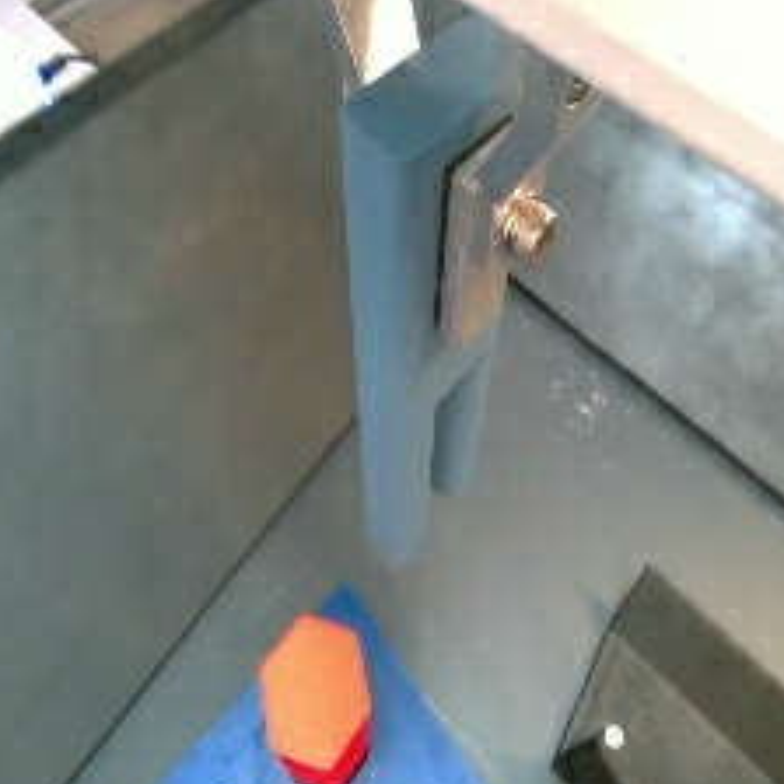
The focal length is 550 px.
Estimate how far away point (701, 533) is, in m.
0.395
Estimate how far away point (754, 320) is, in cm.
40.1
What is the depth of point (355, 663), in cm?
20.0
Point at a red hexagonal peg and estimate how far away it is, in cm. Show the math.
Location: (313, 684)
Edge pixels: (264, 707), (369, 707)
Span in pixels = 369 - 264 = 105 px
Physical span ~ 3.7 cm
Distance = focal length * physical span / span in pixels = 550 * 3.7 / 105 = 19.4 cm
